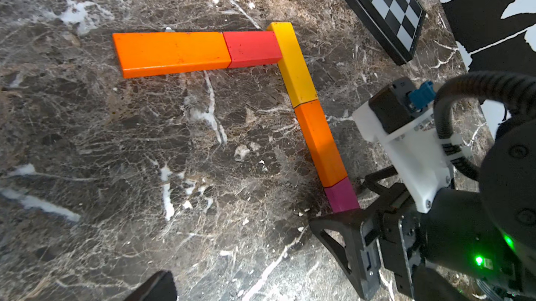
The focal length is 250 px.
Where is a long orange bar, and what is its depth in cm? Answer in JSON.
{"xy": [172, 53], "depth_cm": 20.7}
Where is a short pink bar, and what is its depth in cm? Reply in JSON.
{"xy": [341, 196], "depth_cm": 27.1}
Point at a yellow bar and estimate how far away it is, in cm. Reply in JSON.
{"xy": [294, 65], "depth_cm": 27.7}
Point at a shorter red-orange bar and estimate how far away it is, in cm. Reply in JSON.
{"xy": [252, 48], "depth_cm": 25.1}
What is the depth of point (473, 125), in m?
0.538
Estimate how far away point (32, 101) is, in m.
0.163
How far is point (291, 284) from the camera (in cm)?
23.0
